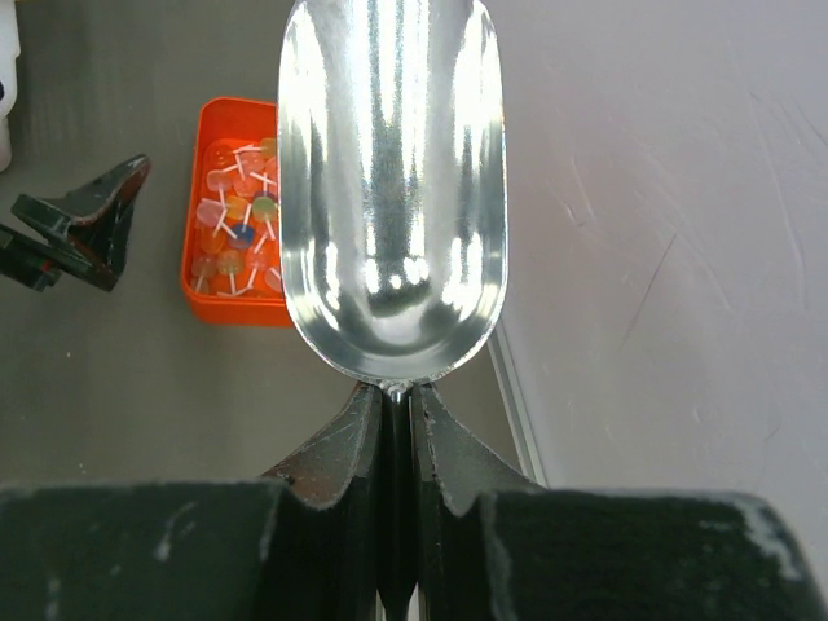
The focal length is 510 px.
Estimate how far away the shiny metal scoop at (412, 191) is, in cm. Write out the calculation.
True size ≈ 6.2 cm
Edge pixels: (282, 195), (504, 189)
Size in pixels = √((504 − 282)² + (195 − 189)²) = 222 px
Depth = focal length × true size / size in pixels = 510 × 6.2 / 222 = 14.2 cm
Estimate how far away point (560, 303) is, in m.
0.448
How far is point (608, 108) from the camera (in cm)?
36.7
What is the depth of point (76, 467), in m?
0.362
